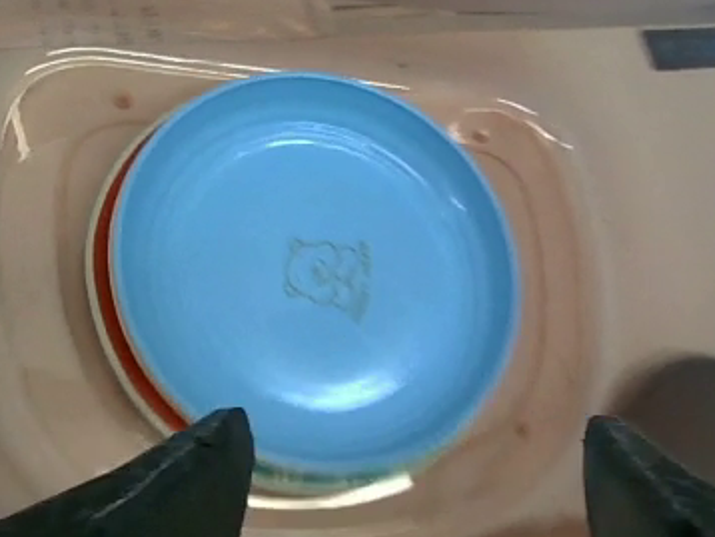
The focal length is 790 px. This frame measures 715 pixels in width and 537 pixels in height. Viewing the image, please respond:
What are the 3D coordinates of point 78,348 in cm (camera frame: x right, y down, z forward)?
(-12.9, 3.8, 37.8)

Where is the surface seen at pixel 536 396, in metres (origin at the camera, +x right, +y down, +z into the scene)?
(0.106, 0.075, 0.451)

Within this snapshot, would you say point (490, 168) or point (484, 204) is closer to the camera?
point (484, 204)

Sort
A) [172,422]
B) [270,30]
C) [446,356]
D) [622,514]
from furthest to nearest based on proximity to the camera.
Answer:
[270,30], [446,356], [172,422], [622,514]

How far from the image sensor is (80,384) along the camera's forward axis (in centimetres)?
37.3

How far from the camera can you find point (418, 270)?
1.355ft

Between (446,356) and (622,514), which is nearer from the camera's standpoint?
(622,514)

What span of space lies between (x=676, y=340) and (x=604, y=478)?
0.42 m

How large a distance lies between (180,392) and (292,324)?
6.5 cm

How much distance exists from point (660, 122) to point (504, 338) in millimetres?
258

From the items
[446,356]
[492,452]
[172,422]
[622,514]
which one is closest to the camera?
[622,514]

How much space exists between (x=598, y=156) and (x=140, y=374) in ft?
1.10

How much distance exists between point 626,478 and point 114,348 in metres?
0.28

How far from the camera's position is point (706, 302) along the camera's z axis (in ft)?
1.71

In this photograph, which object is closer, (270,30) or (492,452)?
(492,452)

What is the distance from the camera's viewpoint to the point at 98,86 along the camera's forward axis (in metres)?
0.42

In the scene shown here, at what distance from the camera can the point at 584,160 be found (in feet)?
1.71

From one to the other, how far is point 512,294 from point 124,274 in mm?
188

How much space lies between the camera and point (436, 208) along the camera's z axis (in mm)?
424

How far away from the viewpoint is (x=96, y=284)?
362 mm

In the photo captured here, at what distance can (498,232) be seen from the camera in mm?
415

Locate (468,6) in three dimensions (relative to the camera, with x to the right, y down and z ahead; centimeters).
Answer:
(7.0, -16.3, 50.1)

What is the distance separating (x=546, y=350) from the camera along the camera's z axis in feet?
1.52
